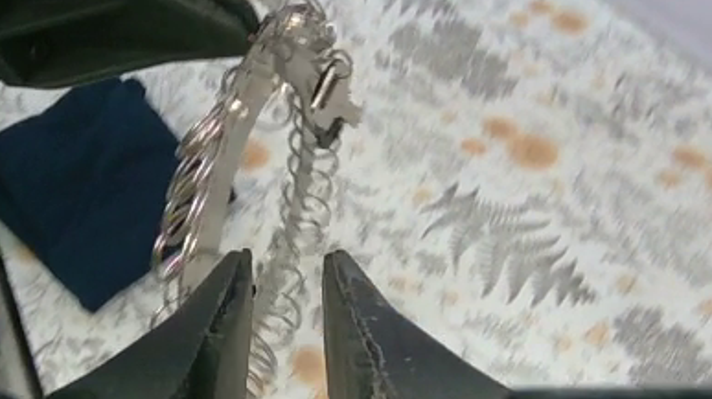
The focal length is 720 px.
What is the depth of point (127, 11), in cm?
20.7
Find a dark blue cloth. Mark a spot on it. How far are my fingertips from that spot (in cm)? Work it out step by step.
Where the fingertips would meet: pixel (288, 265), depth ≈ 14.9 cm
Dark blue cloth: pixel (74, 177), depth ≈ 62.6 cm
Ahead = object depth − fingertip depth = 62.6 − 14.9 = 47.7 cm
Right of the fingertips ≈ -18.8 cm
Down from the fingertips ≈ -1.7 cm
Total distance = √(ahead² + right² + down²) = √(47.7² + (-18.8)² + (-1.7)²) = 51.3 cm
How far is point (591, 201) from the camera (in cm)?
62.7
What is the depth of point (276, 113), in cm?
71.8
